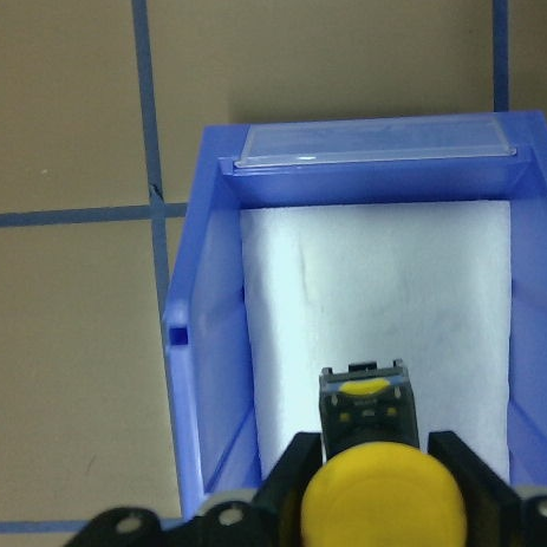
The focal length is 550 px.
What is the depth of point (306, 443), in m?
0.146
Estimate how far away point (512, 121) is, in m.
0.315
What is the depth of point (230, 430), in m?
0.314
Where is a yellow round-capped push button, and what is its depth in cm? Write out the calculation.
Pixel: (378, 494)
Endpoints: (305, 494), (460, 494)
Size in pixels = 460 - 305 = 155 px
Physical size ≈ 3.7 cm
Depth = focal length * physical size / size in pixels = 550 * 3.7 / 155 = 13.1 cm
